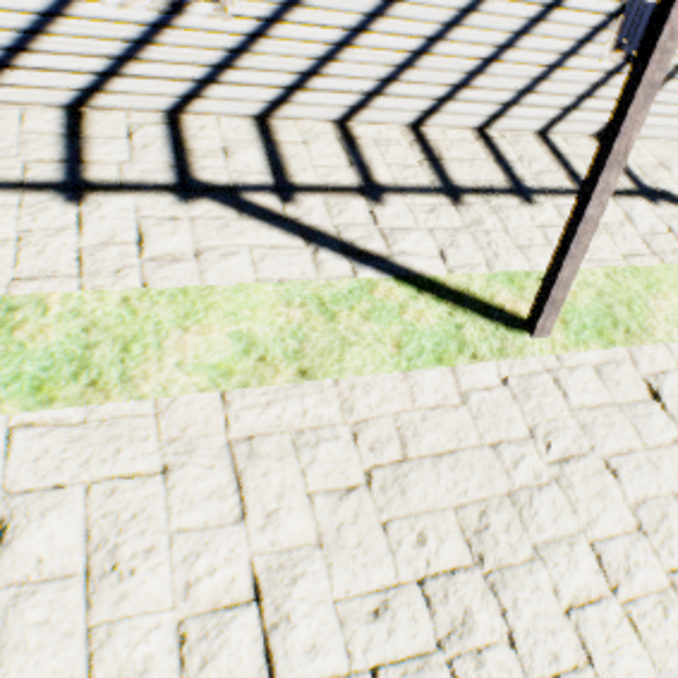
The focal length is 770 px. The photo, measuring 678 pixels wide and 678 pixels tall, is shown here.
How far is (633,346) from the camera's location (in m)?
6.06

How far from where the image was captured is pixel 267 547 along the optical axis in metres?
4.47

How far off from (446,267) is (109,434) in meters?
2.90

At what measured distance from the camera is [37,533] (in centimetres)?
441

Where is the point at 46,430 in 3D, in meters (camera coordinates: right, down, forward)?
(-1.55, 0.46, 4.84)

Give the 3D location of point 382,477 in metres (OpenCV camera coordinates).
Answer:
(0.30, 0.82, 4.87)

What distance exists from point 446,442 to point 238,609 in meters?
1.62

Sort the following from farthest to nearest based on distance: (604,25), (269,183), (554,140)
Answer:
(554,140)
(604,25)
(269,183)

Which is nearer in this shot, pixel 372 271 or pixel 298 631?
pixel 298 631

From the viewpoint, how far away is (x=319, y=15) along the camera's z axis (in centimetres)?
697

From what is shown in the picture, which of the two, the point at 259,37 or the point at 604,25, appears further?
the point at 604,25

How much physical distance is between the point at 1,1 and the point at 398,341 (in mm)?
4121

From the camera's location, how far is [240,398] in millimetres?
5162

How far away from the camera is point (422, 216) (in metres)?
6.90

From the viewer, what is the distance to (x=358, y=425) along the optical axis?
5.13m

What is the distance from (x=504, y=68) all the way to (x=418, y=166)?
60.3 inches

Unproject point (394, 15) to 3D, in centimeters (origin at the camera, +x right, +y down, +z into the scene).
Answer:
(53, -311, 710)

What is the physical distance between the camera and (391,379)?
214 inches

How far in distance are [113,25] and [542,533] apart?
5335 mm

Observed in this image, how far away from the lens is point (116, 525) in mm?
4474

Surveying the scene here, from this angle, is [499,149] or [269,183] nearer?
[269,183]

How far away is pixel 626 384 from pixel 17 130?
5.35 m

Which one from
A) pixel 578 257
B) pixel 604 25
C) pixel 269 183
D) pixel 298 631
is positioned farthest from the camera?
pixel 604 25
